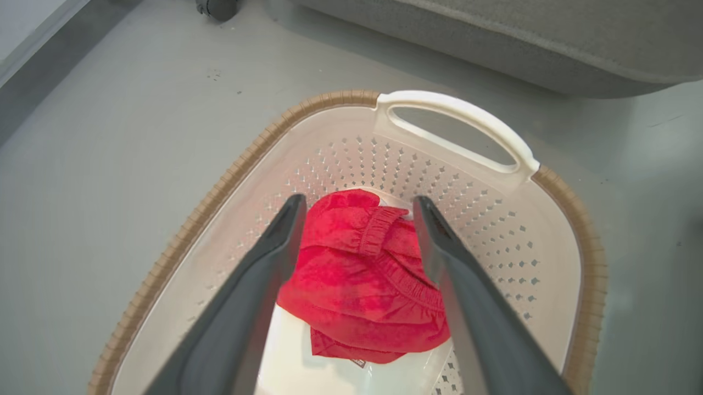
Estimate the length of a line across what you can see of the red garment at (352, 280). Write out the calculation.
Actual span ≈ 16.7 cm
Edges: (320, 199), (384, 362)
Apparent span = √((384 - 320)² + (362 - 199)²) = 175 px
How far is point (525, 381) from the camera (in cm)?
4.9
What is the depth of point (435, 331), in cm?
23.1
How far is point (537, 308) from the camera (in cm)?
19.2
